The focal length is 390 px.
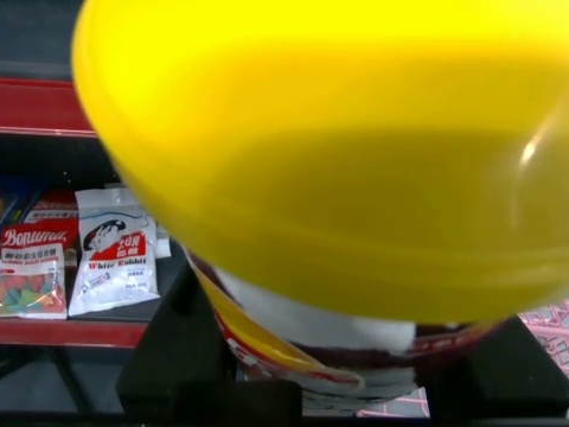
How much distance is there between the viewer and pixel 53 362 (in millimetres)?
933

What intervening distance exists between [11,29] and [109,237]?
1.201 feet

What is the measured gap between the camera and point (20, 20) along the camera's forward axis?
13.93 inches

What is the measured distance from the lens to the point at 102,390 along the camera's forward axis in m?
0.90

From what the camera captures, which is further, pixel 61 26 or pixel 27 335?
pixel 27 335

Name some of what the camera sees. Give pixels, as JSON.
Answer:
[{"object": "yellow-lidded can", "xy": [362, 154]}]

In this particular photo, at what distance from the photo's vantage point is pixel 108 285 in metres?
0.61

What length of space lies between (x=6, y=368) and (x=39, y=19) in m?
0.88

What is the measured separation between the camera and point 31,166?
0.74 metres

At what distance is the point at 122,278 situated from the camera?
61.8cm

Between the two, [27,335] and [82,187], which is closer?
[27,335]

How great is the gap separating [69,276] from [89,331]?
95 mm

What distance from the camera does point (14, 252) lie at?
0.63m

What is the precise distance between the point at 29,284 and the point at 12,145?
26.6 cm

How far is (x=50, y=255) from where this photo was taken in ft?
2.05

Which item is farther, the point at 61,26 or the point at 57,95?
the point at 61,26

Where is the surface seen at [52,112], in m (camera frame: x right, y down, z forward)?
(-0.172, -0.075, 0.291)

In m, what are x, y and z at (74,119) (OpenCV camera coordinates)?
(-0.157, -0.070, 0.293)
